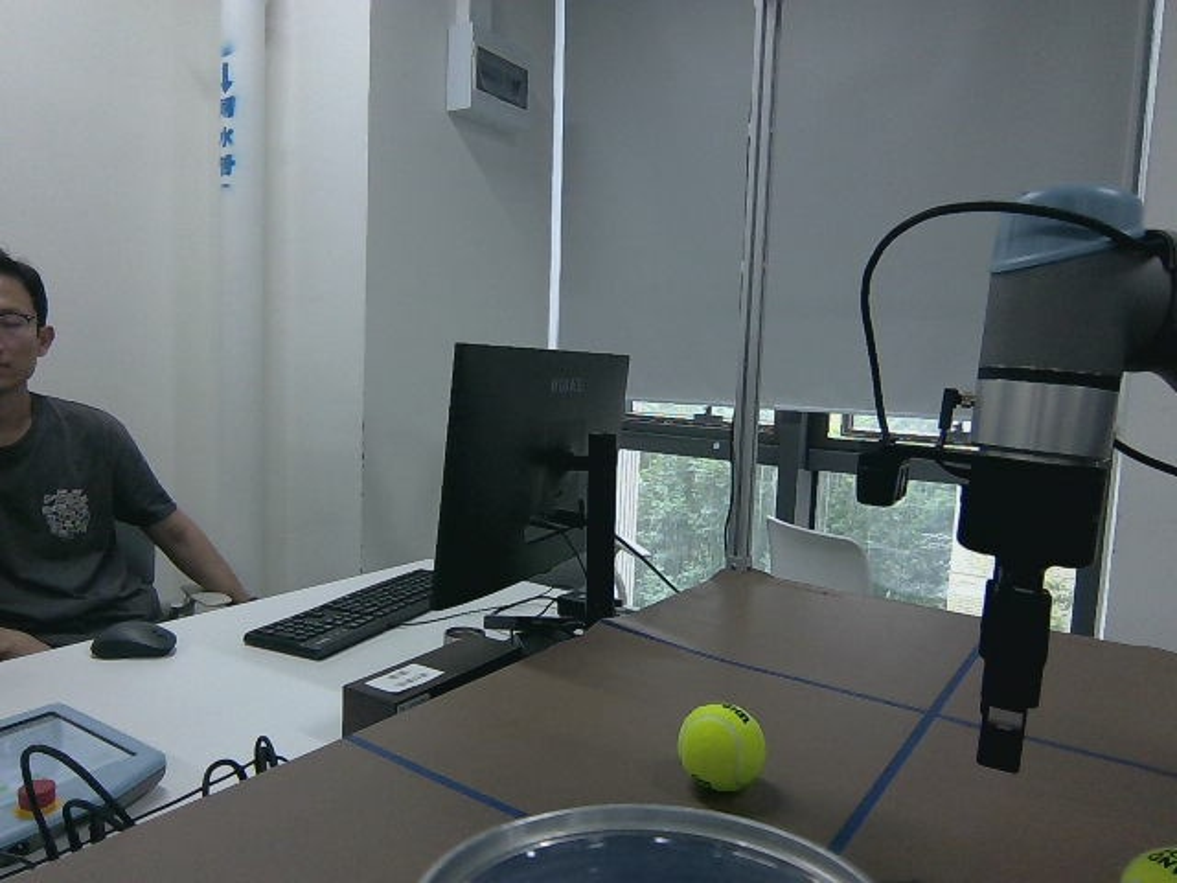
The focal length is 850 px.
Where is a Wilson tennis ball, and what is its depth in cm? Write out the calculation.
Location: (721, 736)
Edges: (677, 746), (764, 746)
Span in pixels = 764 - 677 = 87 px
Real span ≈ 6.7 cm
Distance = focal length * real span / span in pixels = 850 * 6.7 / 87 = 65.5 cm
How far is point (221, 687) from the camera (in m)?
1.079
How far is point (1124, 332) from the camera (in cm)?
44.4
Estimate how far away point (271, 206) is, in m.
2.453
